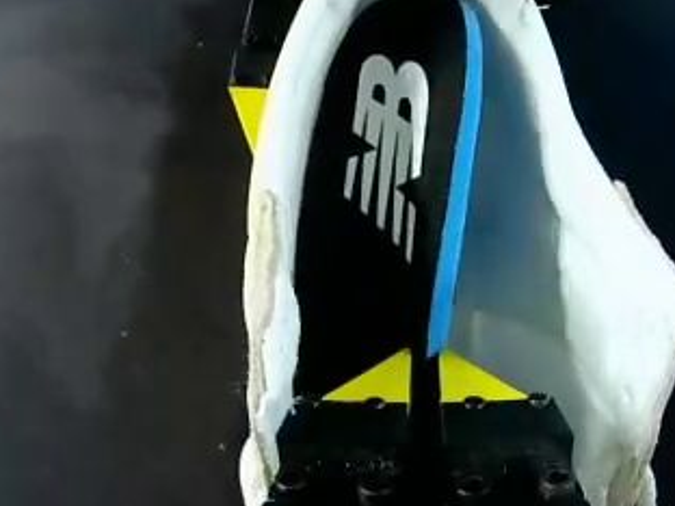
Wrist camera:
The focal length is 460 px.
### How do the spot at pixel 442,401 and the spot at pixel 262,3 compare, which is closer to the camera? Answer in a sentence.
Out of the spot at pixel 442,401 and the spot at pixel 262,3, closest to the camera is the spot at pixel 442,401.

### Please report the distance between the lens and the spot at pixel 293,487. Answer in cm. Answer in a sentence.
The depth of the spot at pixel 293,487 is 7.4 cm.

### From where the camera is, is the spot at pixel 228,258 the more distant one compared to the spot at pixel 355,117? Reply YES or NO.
YES

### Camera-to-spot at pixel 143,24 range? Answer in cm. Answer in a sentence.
The distance between the lens and the spot at pixel 143,24 is 21.5 cm.

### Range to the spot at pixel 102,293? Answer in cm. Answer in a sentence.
The spot at pixel 102,293 has a depth from the camera of 18.7 cm.

